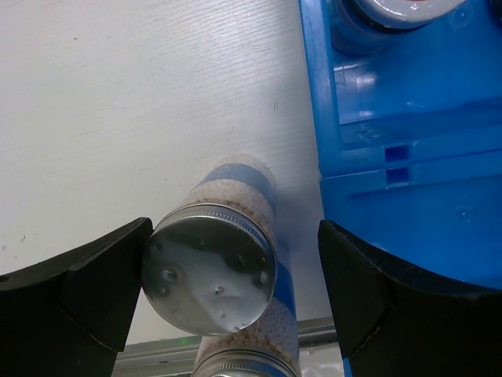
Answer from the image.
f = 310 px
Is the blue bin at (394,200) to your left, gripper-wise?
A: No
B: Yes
A
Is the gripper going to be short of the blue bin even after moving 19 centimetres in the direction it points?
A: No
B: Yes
A
